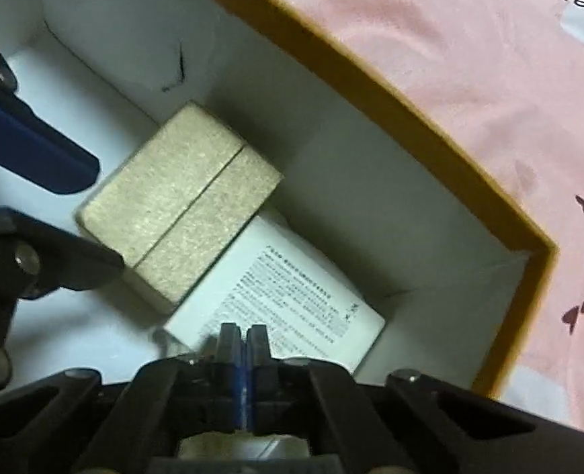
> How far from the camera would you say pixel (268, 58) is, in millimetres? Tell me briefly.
From the viewpoint of this photo, pixel (268, 58) is 138 mm away.
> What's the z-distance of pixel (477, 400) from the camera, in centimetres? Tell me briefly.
The distance between the lens and pixel (477, 400) is 8.2 cm.
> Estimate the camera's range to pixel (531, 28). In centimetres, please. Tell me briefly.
Relative to the camera, pixel (531, 28) sits at a depth of 30.0 cm.
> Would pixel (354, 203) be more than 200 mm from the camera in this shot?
no
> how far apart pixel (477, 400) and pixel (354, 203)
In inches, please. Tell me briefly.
Between pixel (477, 400) and pixel (354, 203), the distance is 3.7 in.
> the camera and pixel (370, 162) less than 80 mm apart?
no
